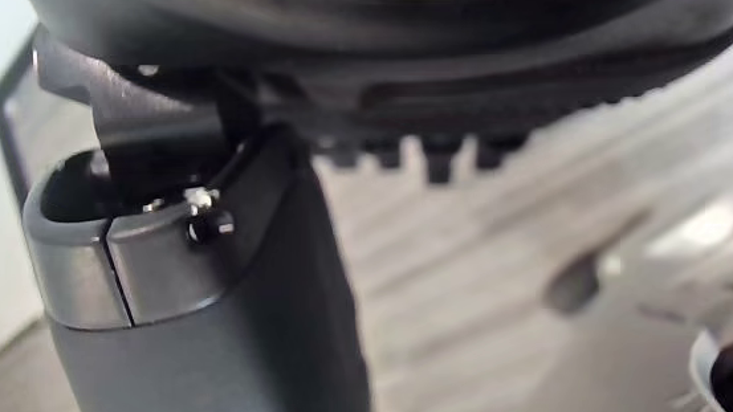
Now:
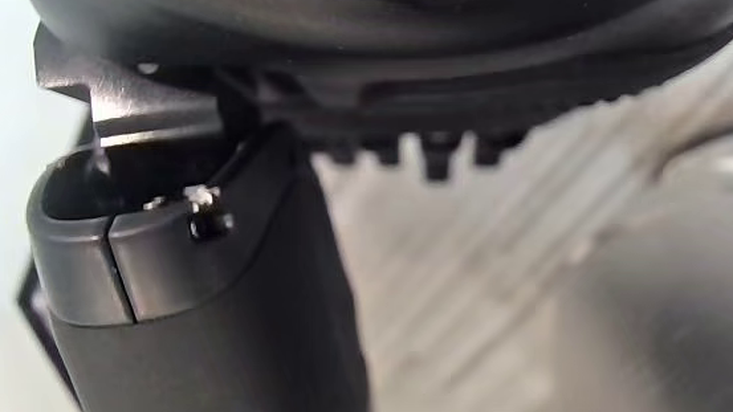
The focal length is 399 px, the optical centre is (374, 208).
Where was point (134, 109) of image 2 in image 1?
moved
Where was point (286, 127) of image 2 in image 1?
on the gripper
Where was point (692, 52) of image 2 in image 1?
on the gripper
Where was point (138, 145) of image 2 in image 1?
moved
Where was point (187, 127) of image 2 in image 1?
moved
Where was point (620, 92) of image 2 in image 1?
on the gripper
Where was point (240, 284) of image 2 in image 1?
on the gripper
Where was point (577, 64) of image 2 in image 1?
on the gripper
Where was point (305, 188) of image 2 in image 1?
on the gripper
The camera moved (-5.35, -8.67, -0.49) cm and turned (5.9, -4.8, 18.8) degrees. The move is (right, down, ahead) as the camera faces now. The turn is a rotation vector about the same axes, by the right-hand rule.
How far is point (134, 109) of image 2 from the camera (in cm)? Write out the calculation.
Same point in image 1: it moved, so can't triangulate
Depth ≈ 5.8 cm
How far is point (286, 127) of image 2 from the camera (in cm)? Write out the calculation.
Same point in image 1: it moves with the camera, so can't triangulate
Depth ≈ 7.1 cm
